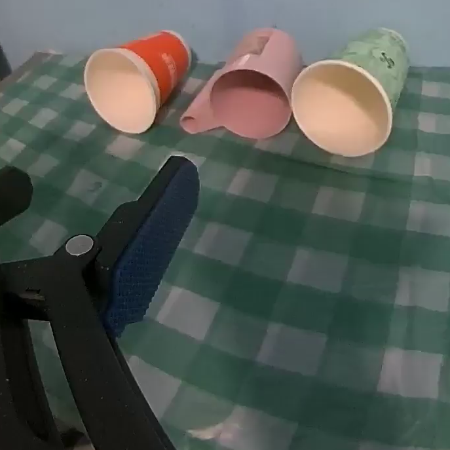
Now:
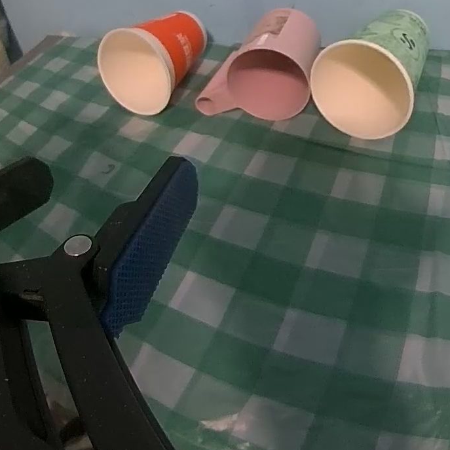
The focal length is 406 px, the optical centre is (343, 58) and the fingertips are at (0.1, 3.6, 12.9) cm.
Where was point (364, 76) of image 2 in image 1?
[344, 95]
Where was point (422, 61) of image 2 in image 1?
[402, 79]
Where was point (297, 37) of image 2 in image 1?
[278, 56]
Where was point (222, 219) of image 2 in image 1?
[206, 235]
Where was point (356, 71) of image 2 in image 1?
[336, 89]
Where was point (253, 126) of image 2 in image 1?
[236, 145]
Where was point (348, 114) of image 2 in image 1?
[329, 132]
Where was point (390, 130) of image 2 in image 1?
[370, 147]
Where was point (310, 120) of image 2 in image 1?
[291, 139]
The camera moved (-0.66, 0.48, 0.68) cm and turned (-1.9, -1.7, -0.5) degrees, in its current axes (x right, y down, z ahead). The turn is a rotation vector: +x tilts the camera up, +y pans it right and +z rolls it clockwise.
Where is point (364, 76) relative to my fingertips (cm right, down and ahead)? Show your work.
In image 1: (344, 95)
Lens distortion: small
With the camera's turn undone = (344, 95) rotated by (1.9, 1.7, 0.5) degrees = (356, 82)
Shift in x = 356 - 364 = -8 px, too small to triangulate
Depth: about 36.7 cm
Right of the camera = (x - centre x) * depth / focal length = (364 - 343) * 36.7 / 406 = 1.9 cm
Down from the camera = (y - centre y) * depth / focal length = (76 - 58) * 36.7 / 406 = 1.6 cm
Offset = (right, down, depth) - fingertips = (1.9, 1.6, 36.7) - (0.1, 3.6, 12.9) = (1.8, -2.0, 23.8) cm
Between the fingers? no
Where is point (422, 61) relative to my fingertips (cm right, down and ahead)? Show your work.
In image 1: (402, 79)
Lens distortion: small
With the camera's turn undone = (402, 79) rotated by (1.9, 1.7, 0.5) degrees = (414, 66)
Shift in x = 414 - 422 = -8 px, too small to triangulate
Depth: about 34.9 cm
Right of the camera = (x - centre x) * depth / focal length = (422 - 343) * 34.9 / 406 = 6.8 cm
Down from the camera = (y - centre y) * depth / focal length = (61 - 58) * 34.9 / 406 = 0.3 cm
Offset = (right, down, depth) - fingertips = (6.8, 0.3, 34.9) - (0.1, 3.6, 12.9) = (6.7, -3.3, 22.0) cm
Between the fingers? no
